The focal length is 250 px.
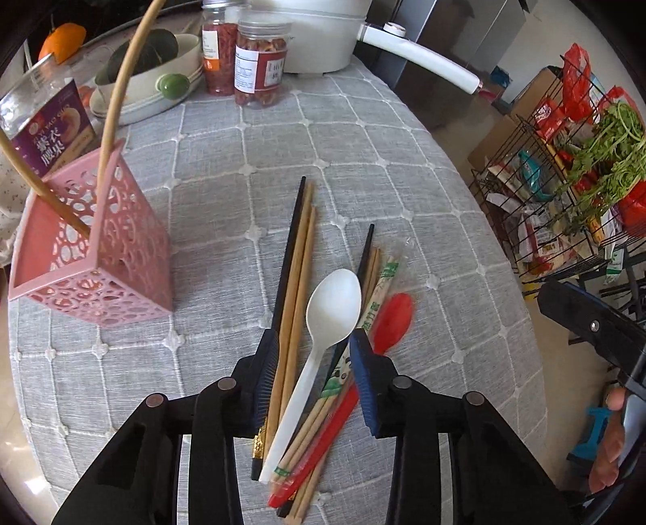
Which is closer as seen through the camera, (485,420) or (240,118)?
(485,420)

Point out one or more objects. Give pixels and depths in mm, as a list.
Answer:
- white bowl (146, 93): 177 mm

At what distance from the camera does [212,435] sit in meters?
0.053

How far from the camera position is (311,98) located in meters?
0.275

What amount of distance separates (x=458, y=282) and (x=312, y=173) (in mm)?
178

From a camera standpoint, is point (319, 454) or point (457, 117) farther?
point (457, 117)

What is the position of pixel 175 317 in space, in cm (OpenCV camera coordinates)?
(-10.2, 3.3, 15.8)

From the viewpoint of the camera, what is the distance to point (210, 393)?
69mm

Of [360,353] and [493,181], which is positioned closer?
[360,353]

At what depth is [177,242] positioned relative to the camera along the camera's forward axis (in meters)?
0.178

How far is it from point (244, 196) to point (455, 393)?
251 millimetres

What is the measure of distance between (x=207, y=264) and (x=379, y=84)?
0.409 metres

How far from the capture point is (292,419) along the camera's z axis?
0.443 feet

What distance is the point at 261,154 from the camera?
8.86 inches

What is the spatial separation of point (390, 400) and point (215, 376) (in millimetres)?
124

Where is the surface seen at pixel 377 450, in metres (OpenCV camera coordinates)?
(0.046, 0.132, 0.145)

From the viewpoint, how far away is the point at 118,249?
9.1 cm

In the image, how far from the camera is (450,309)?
0.200 m
